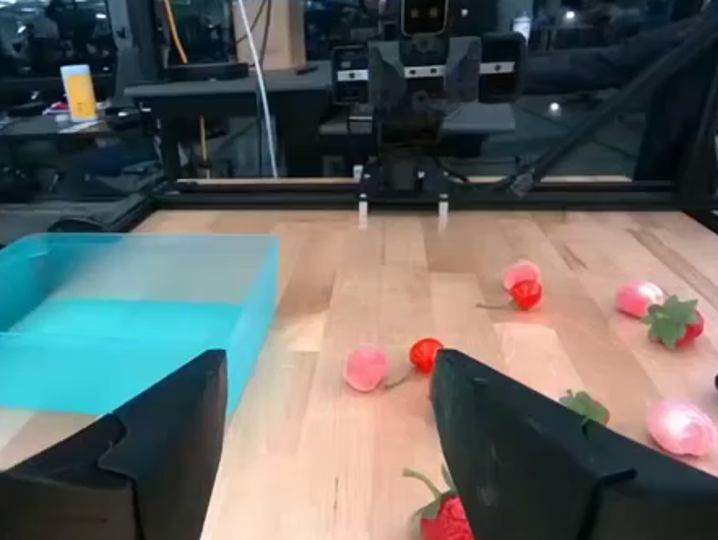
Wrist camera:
I want to add a text label beside the red strawberry at (441,521) on its side away from the gripper. Should it go to the right or left of the red strawberry at (441,521)? Format: JSON
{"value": "right"}
Would a small move of the gripper to the camera's left take it farther from the pale pink fruit at (366,361)? Format: JSON
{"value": "yes"}
